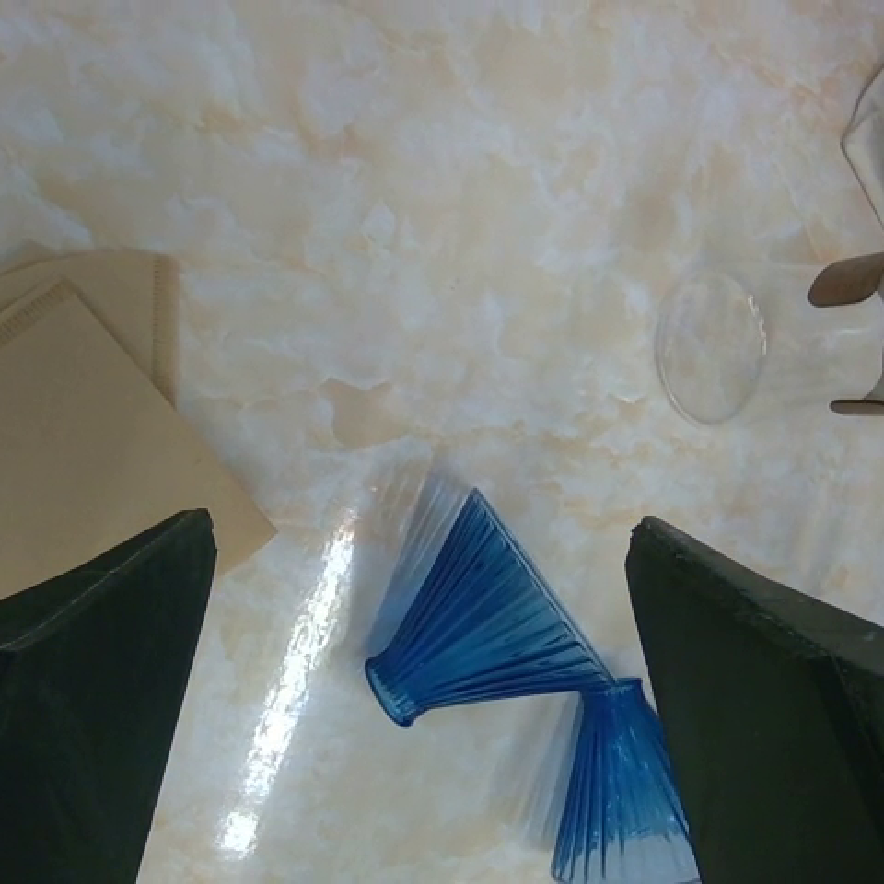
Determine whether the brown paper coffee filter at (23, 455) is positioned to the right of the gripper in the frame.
No
